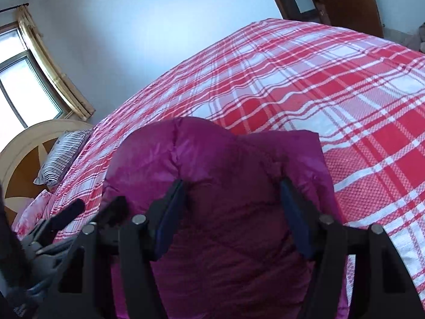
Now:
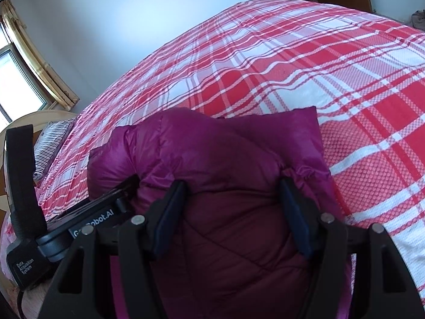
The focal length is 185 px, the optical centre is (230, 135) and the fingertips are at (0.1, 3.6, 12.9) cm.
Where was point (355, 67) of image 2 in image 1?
[359, 98]
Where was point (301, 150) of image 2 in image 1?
[304, 163]
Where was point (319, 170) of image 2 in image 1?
[320, 181]
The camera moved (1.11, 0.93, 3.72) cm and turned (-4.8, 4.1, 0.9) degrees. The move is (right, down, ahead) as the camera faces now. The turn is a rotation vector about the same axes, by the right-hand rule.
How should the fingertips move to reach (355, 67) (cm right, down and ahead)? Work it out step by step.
Same point in image 1: (359, 98)
Lens distortion: too large to triangulate
Depth ≈ 16.6 cm
Right of the camera ≈ 14.3 cm
Down from the camera ≈ -7.8 cm
From the fingertips = (right, down, depth) - fingertips = (14.3, -7.8, 16.6) - (0.1, 3.6, 12.9) = (14.2, -11.4, 3.7) cm
If I closed now, would that point be between the fingertips? no
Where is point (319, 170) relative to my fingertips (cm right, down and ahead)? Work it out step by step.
Same point in image 1: (320, 181)
Lens distortion: too large to triangulate
Depth ≈ 11.0 cm
Right of the camera ≈ 5.8 cm
Down from the camera ≈ 2.3 cm
From the fingertips = (right, down, depth) - fingertips = (5.8, 2.3, 11.0) - (0.1, 3.6, 12.9) = (5.7, -1.3, -1.9) cm
If I closed now, would that point be between the fingertips? no
